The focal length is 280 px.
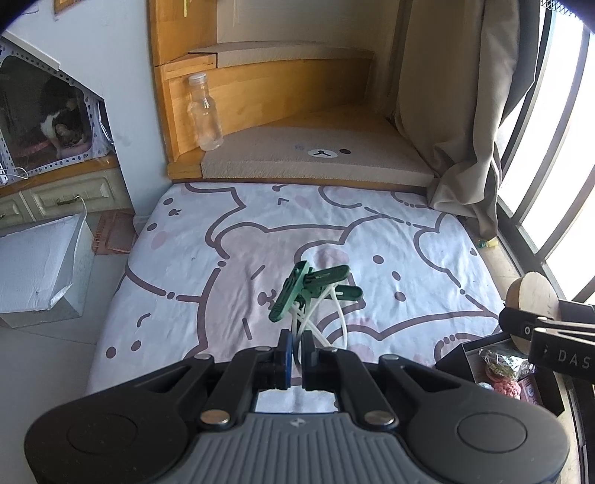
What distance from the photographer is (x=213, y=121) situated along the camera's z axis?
0.53 meters

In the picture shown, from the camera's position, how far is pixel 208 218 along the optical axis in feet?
1.67

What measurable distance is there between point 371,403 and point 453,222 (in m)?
0.64

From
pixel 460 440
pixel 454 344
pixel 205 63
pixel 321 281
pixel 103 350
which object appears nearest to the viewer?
pixel 460 440

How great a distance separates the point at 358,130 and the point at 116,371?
78.8 cm

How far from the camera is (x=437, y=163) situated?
62.7 centimetres

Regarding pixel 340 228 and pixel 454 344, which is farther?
pixel 340 228

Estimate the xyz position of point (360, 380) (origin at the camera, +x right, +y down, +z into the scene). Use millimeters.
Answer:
(19, 32, 77)

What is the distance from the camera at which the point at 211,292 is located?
40.2 centimetres

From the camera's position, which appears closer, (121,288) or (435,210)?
(121,288)

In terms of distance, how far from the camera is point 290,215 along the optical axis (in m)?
0.53

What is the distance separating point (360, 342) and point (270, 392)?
5.49 inches

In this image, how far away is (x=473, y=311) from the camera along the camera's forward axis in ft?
1.37

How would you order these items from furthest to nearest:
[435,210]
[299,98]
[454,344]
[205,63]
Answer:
[299,98], [435,210], [205,63], [454,344]

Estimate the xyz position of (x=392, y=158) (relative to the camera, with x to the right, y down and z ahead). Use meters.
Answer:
(0.232, -0.277, 0.608)

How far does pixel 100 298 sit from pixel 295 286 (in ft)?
2.06

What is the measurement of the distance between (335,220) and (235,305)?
0.844ft

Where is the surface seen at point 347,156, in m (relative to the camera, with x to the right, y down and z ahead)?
(0.115, -0.260, 0.583)

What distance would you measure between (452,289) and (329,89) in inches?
28.98

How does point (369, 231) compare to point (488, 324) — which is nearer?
point (488, 324)

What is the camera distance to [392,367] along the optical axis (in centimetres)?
8.4

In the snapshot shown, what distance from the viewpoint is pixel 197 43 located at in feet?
1.72

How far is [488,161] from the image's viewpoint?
45.8cm
